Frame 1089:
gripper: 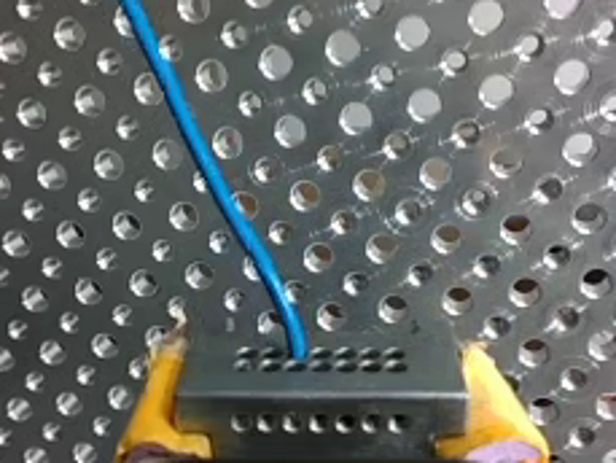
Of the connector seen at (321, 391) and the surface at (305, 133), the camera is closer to the connector seen at (321, 391).
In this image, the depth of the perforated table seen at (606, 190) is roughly 23.0 centimetres.
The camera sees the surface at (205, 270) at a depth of 26.3 centimetres.
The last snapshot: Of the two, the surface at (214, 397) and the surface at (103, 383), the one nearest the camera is the surface at (214, 397).
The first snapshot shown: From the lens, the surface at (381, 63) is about 23.2 centimetres away.
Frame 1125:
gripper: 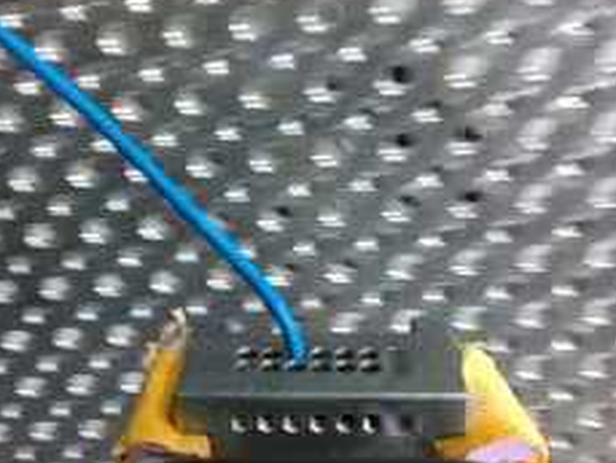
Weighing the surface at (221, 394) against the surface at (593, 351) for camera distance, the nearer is the surface at (221, 394).
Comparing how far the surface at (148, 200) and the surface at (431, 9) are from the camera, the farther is the surface at (148, 200).
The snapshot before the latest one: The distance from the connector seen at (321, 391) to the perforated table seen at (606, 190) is 14.8 centimetres.
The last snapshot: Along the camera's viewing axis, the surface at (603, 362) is 26.3 centimetres out.
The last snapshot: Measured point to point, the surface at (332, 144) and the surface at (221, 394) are 14.4 centimetres apart.
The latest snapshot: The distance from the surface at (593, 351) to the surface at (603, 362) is 0.5 centimetres.
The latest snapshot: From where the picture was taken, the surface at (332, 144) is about 24.6 centimetres away.
